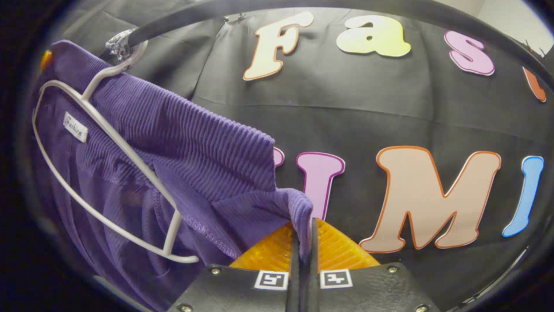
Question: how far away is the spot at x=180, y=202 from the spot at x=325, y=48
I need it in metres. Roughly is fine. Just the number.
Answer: 0.59

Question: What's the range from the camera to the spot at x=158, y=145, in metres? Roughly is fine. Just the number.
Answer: 0.14

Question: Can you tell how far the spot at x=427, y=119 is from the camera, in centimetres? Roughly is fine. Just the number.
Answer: 32

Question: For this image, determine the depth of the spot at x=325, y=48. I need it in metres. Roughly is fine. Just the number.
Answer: 0.48

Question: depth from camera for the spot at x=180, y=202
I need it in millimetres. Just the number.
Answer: 140

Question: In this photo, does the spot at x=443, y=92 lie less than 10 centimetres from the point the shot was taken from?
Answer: no

